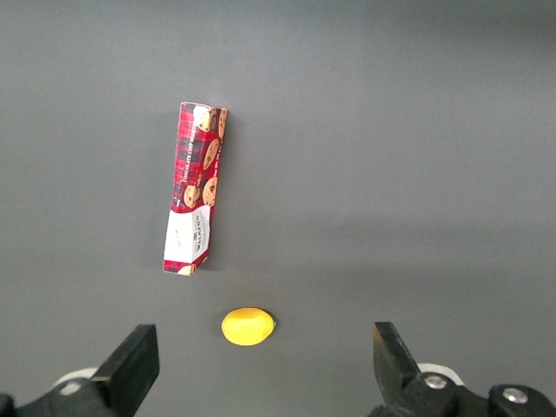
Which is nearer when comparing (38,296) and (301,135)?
(301,135)

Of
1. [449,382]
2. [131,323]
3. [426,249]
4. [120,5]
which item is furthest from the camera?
[131,323]

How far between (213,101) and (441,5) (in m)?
0.346

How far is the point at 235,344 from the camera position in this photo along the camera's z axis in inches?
24.47

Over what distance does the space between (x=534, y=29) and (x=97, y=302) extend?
775 millimetres

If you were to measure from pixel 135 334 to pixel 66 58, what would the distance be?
0.534m

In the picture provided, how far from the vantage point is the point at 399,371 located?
4.20 inches

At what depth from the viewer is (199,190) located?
507 mm

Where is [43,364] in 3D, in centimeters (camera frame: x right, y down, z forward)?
(-39.5, 26.4, 63.7)

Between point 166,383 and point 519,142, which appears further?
point 166,383

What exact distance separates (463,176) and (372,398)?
43.2 cm

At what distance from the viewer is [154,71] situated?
1.736 feet

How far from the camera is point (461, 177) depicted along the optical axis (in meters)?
0.556

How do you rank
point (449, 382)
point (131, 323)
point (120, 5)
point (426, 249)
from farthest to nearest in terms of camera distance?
1. point (131, 323)
2. point (426, 249)
3. point (120, 5)
4. point (449, 382)

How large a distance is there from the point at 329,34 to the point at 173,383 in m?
0.612

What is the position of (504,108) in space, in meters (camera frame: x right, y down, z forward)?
(0.335, -0.147, 0.531)

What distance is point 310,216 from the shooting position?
1.883ft

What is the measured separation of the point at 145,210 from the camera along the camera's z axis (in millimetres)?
572

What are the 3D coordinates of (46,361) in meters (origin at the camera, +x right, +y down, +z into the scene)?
(-0.390, 0.257, 0.636)

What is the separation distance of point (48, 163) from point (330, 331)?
511 millimetres

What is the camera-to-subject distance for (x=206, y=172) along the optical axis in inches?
20.27

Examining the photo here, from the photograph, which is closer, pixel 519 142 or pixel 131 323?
pixel 519 142

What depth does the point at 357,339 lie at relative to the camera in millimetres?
620
